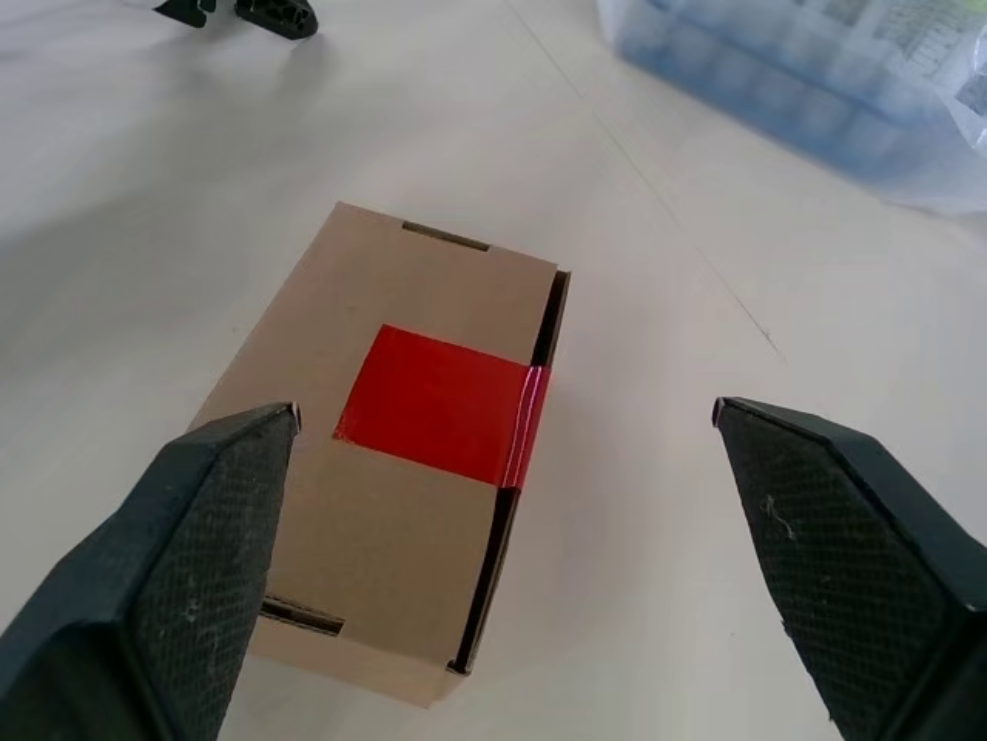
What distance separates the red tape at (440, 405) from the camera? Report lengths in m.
The camera is 0.182 m from the red tape at (440, 405).

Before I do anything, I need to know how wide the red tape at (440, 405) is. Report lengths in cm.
It measures about 5.3 cm.

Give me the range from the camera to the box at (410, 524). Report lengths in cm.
The depth is 15.8 cm.

